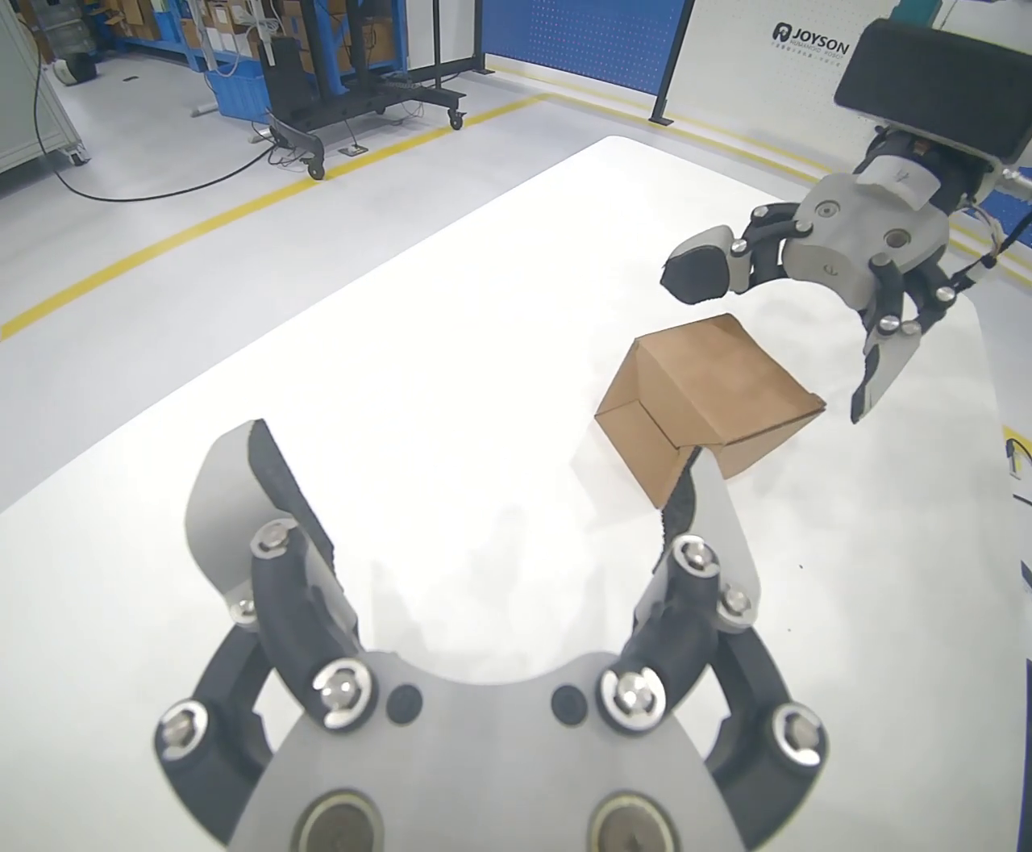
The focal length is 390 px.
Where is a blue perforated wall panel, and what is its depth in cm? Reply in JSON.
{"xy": [580, 33], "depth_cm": 242.8}
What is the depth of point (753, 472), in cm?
27.6
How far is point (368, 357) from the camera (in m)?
0.304
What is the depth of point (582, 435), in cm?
28.0
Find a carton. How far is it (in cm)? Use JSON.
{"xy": [709, 388], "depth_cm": 20.7}
